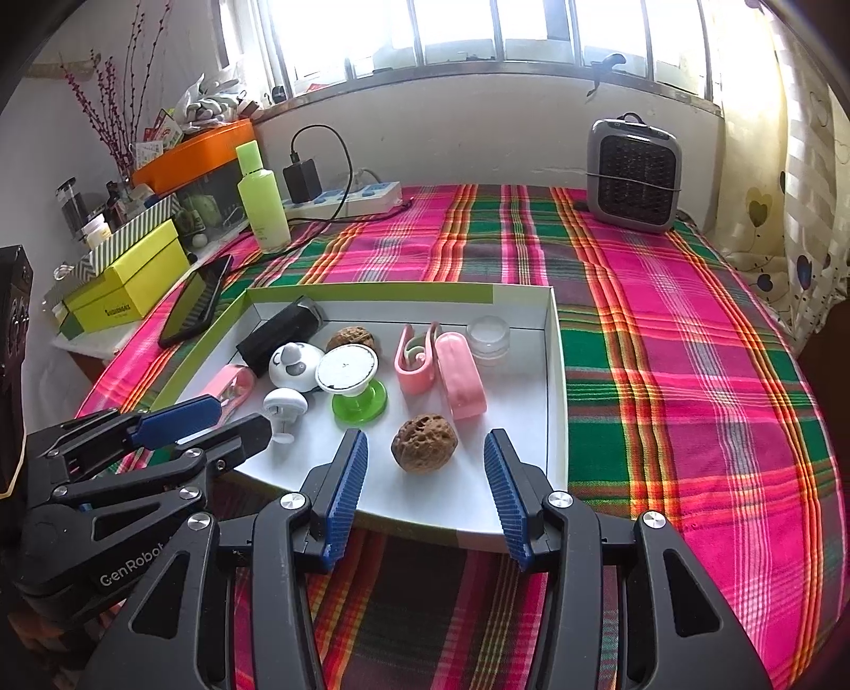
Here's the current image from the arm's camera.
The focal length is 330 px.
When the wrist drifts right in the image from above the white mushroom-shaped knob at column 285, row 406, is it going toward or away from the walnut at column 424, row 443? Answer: toward
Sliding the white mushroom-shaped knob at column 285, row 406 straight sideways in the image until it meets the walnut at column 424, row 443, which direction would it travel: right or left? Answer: right
